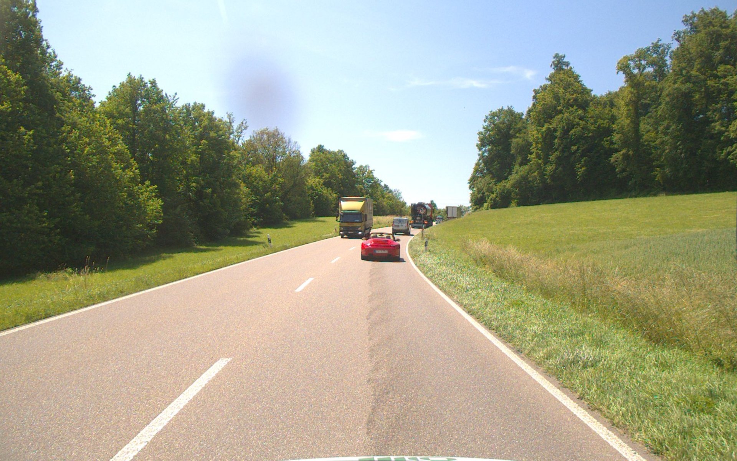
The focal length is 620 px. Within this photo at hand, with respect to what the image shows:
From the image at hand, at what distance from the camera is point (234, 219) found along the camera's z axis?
2763 inches

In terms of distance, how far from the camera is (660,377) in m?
5.98

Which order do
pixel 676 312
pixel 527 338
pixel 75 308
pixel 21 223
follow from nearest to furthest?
pixel 527 338 → pixel 676 312 → pixel 75 308 → pixel 21 223

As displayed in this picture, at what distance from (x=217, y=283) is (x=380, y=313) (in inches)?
270

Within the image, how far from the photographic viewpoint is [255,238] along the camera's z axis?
75.8 m

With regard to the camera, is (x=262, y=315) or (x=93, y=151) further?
(x=93, y=151)

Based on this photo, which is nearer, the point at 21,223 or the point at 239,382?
the point at 239,382

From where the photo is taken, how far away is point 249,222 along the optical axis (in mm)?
79284

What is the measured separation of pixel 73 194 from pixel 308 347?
4248 cm

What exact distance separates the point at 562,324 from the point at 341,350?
3.35m

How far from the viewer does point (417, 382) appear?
6177mm

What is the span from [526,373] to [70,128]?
45.8 metres

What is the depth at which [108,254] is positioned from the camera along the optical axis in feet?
175

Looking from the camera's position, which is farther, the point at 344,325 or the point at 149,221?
the point at 149,221

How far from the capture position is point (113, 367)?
694cm

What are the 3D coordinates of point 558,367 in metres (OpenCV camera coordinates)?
(2.02, 1.46, 6.79)

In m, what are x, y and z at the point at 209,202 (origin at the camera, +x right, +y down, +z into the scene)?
(-18.15, -2.53, 68.31)

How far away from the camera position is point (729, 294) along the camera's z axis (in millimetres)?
11131

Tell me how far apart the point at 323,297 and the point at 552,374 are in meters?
7.75

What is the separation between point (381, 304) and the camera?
1297 cm

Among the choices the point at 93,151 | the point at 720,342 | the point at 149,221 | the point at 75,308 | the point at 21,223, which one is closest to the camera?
the point at 720,342

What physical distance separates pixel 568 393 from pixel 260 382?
3026 millimetres

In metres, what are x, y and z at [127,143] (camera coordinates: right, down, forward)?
(-23.91, -7.62, 59.89)
